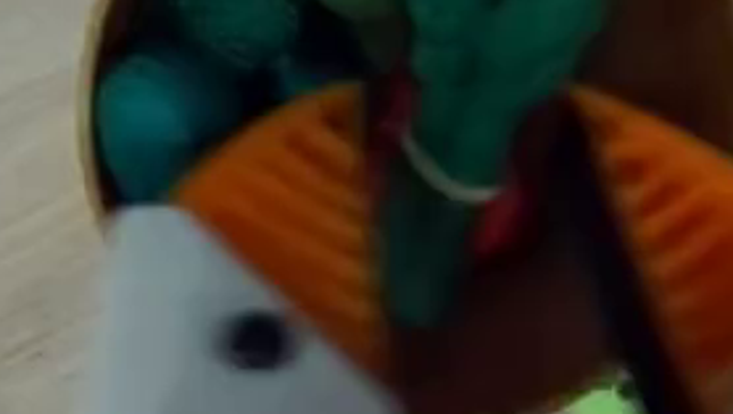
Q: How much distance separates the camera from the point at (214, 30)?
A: Roughly 0.199 m from the viewpoint.
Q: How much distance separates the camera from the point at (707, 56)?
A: Roughly 0.225 m from the viewpoint.
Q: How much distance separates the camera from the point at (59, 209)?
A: Roughly 0.277 m from the viewpoint.
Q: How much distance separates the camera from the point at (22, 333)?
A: Roughly 0.279 m from the viewpoint.
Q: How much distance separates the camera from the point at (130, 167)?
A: Roughly 0.189 m from the viewpoint.
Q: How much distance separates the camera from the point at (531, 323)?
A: Roughly 0.250 m from the viewpoint.
